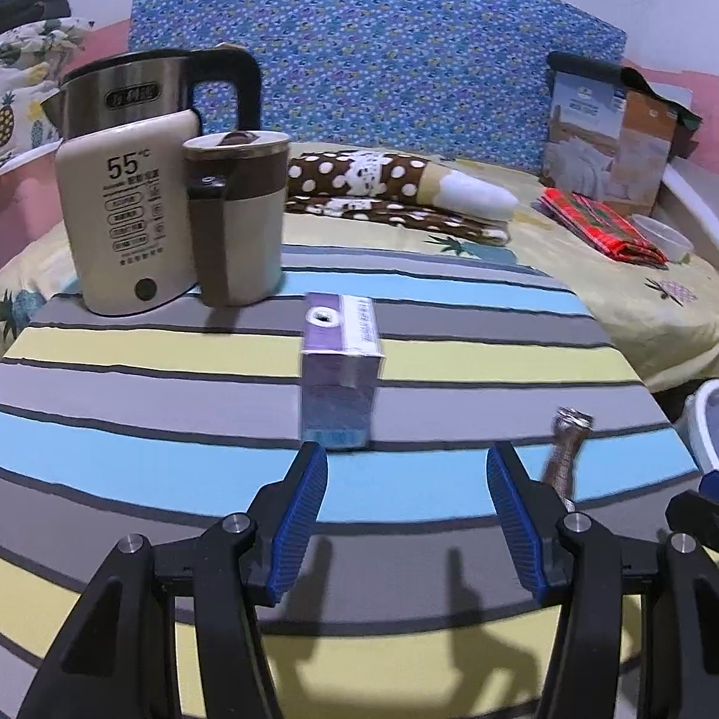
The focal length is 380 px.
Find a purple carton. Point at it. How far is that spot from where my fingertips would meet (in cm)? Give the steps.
Where the fingertips would meet: at (409, 450), depth ≈ 13.1 cm
Purple carton: at (341, 379), depth ≈ 16.9 cm
Forward = object depth − fingertip depth = 16.9 − 13.1 = 3.8 cm
Right of the fingertips ≈ -3.1 cm
Down from the fingertips ≈ -2.2 cm
Distance = √(forward² + right² + down²) = √(3.8² + (-3.1)² + (-2.2)²) = 5.4 cm
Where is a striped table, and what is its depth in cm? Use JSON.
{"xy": [108, 413], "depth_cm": 18.1}
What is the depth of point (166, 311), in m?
0.270
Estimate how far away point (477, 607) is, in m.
0.142
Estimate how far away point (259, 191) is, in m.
0.239
